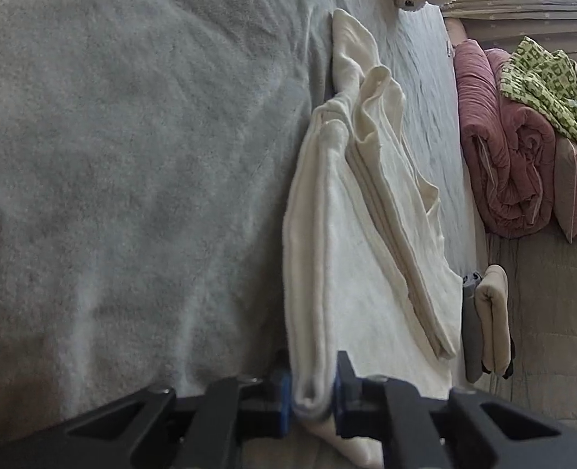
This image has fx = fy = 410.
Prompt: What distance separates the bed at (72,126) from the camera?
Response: 3.7 in

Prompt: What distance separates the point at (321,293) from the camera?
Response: 5.6 in

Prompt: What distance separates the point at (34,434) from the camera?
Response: 2.6 in

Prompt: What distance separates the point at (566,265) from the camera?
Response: 45.5 in

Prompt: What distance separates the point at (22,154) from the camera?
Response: 3.2 in

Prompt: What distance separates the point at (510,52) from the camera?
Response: 83.3 in

